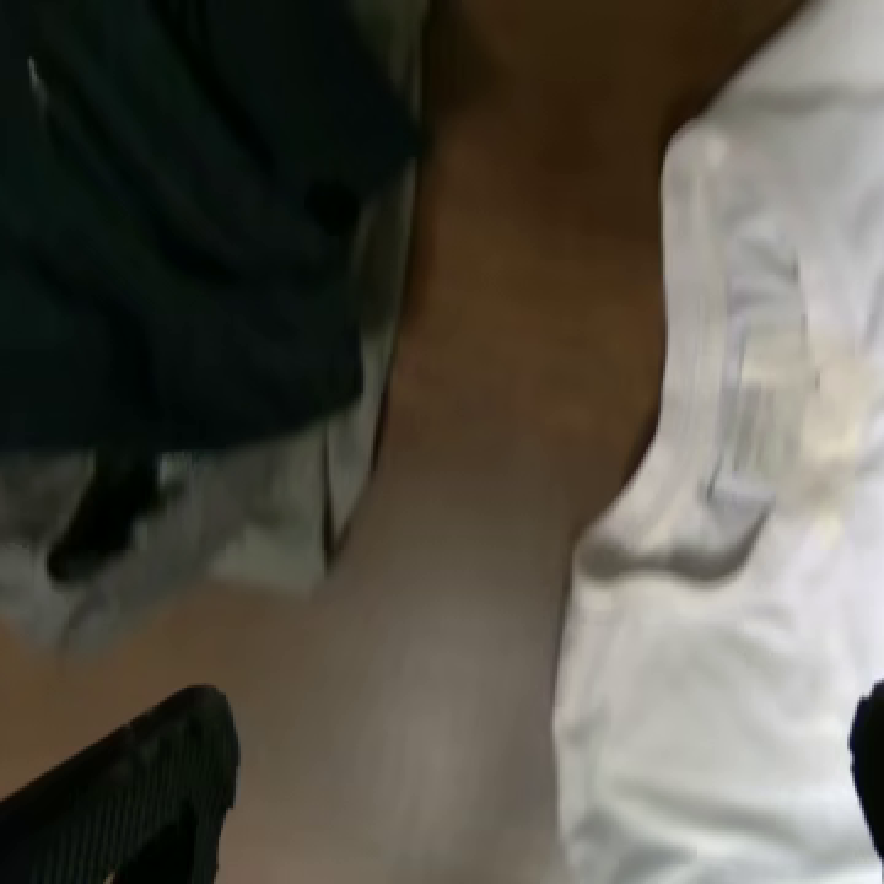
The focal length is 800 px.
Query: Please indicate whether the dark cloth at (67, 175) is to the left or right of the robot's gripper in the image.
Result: Left
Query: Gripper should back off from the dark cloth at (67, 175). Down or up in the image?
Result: Down
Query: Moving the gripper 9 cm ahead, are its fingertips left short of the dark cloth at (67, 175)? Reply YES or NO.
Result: YES
